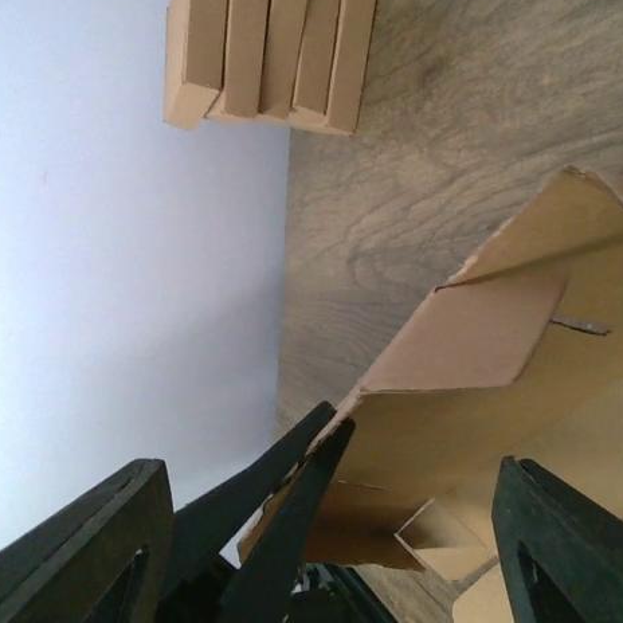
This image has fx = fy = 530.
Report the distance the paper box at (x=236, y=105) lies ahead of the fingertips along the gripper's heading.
410 mm
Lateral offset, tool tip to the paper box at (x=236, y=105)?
Left 84 mm
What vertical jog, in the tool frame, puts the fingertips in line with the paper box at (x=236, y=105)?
Up 33 mm
